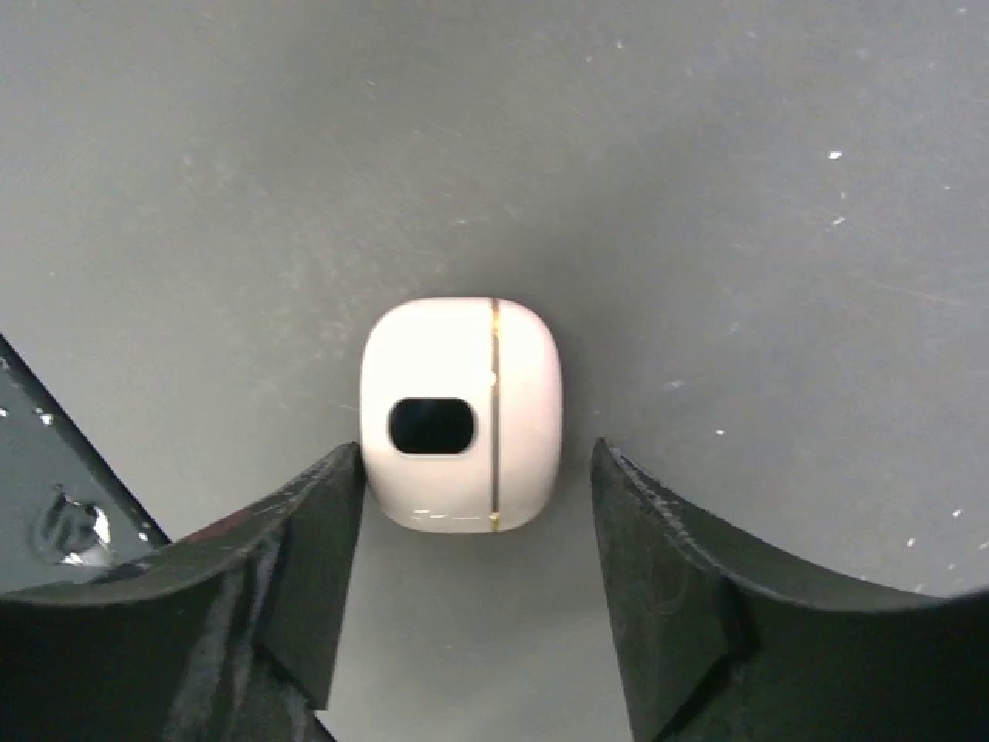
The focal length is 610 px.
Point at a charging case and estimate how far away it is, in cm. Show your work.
Position in the image: (461, 385)
Edges: (461, 299), (461, 532)
Apparent span = 532 − 299 = 233 px
True span ≈ 5.2 cm
Depth = focal length × true span ÷ apparent span = 610 × 5.2 ÷ 233 = 13.6 cm
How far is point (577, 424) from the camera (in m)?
0.152
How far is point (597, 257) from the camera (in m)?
0.148
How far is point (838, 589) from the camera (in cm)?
6.8
